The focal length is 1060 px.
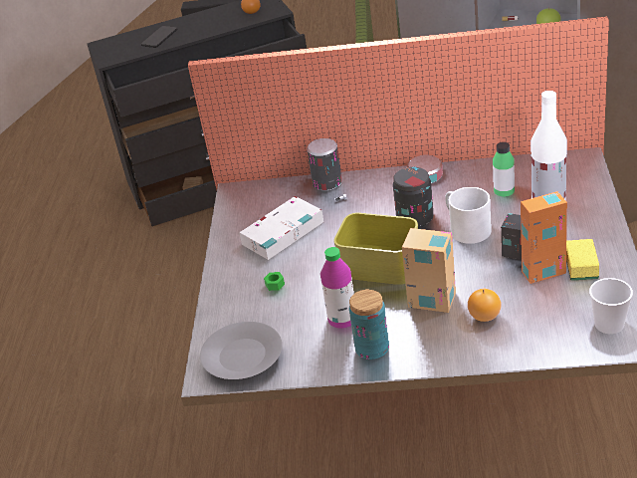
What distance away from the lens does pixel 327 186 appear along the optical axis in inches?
101.37

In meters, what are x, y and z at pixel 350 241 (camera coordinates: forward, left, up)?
(2.380, -0.073, -0.006)

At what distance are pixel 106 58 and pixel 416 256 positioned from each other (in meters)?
1.91

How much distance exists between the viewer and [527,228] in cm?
214.4

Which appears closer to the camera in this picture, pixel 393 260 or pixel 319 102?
pixel 393 260

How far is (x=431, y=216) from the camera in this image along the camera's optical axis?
242.1cm

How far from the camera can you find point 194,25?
376.4cm

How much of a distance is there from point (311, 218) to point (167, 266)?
1312 millimetres

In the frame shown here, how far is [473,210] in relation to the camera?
2295 mm

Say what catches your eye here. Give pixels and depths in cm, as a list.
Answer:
- mug (469, 214): 230.2 cm
- can (324, 164): 253.6 cm

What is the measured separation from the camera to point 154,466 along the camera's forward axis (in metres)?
2.94

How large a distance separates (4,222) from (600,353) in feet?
8.65

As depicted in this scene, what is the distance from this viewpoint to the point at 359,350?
82.29 inches

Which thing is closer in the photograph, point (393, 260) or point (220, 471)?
point (393, 260)

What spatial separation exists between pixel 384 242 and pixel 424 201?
12.9 cm

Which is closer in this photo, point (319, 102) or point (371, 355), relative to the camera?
point (371, 355)

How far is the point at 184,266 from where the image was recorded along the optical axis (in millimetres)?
3639

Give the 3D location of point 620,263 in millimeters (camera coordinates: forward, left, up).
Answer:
(2232, -639, -52)
